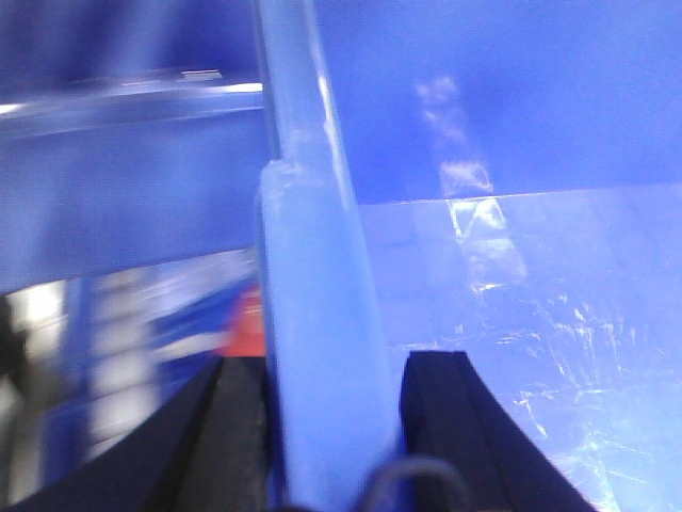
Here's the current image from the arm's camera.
nearer to lens (the point at (550,59) / the blue bin @ (512,128)): point at (550,59)
nearer to lens (the point at (172,466) / the point at (256,144)): point at (172,466)
nearer to lens (the point at (503,415) / the point at (48,159)): point at (503,415)
nearer to lens (the point at (649,352) / the point at (645,15)): point at (645,15)
line length the blue bin @ (512,128) to the point at (503,415) (inches): 9.2
the point at (256,144) distance from the point at (48,159) (inches): 5.2
